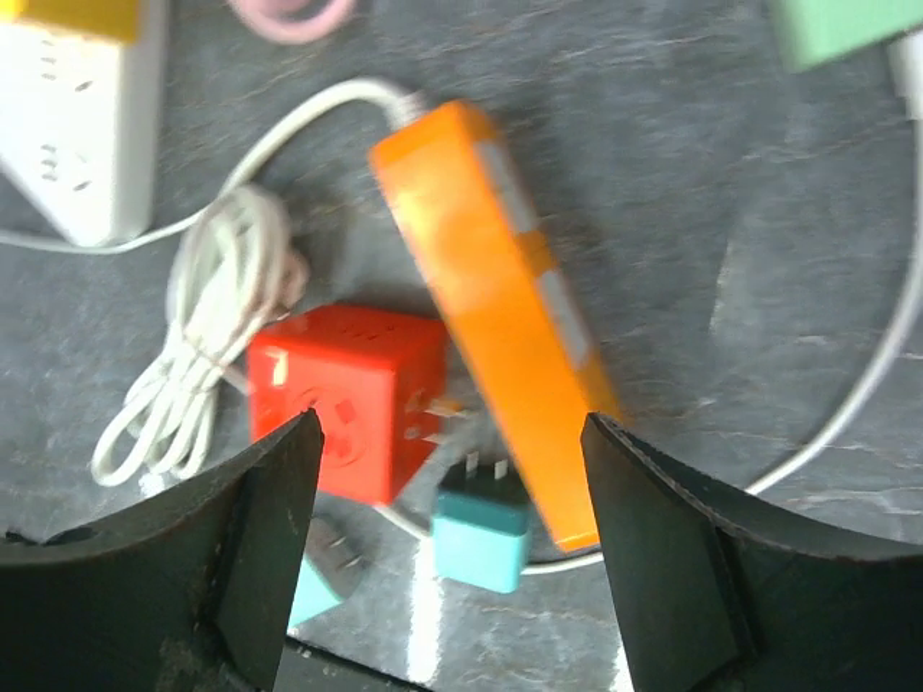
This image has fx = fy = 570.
Q: Compute the depth of the teal plug seen at (482,534) in camera coordinates. Round it.
A: 24cm
Q: Jaw opening for the teal plug seen at (482,534)? Round it.
A: 4cm
Q: From the camera's point of view, which is nearer: the red cube-shaped socket block or the white power strip?
A: the red cube-shaped socket block
